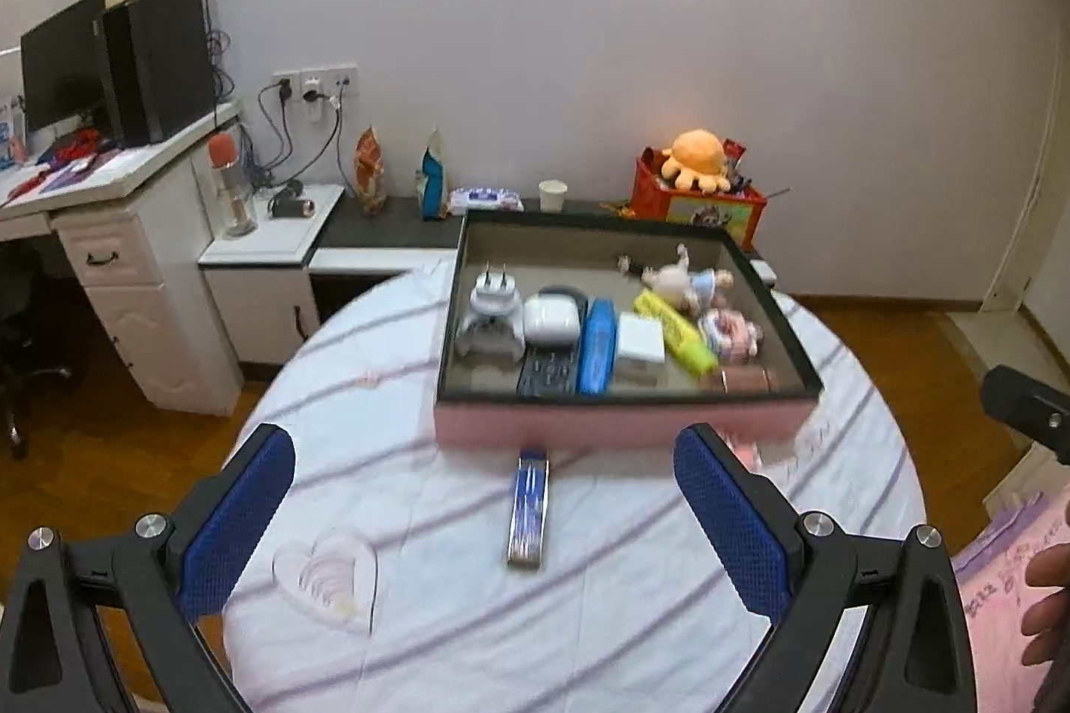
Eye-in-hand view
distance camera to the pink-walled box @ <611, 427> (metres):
0.279
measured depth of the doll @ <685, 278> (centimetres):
38.5
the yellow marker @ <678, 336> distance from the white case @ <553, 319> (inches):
4.4
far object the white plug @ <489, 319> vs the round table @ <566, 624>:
white plug
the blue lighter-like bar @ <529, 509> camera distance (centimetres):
24.9
